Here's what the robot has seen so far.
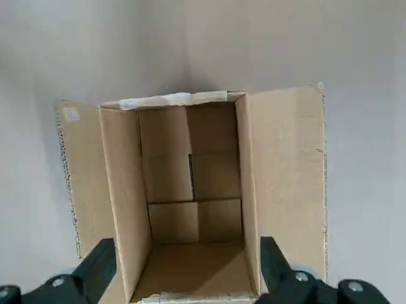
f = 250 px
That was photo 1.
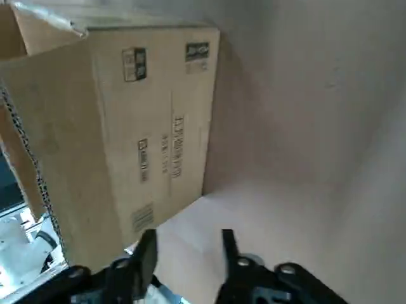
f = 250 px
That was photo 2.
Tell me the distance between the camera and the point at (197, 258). I'd say 650mm.
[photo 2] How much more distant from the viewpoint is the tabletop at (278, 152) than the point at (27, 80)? It's 161mm farther away.
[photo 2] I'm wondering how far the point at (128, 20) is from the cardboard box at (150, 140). ~149mm
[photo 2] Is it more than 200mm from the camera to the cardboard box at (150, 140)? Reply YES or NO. YES.
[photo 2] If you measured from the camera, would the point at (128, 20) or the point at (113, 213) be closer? The point at (128, 20), by the look of it.
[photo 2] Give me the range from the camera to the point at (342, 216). That's 329mm.
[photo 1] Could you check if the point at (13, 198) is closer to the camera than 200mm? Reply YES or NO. NO.
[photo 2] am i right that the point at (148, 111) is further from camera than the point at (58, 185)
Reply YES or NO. YES.
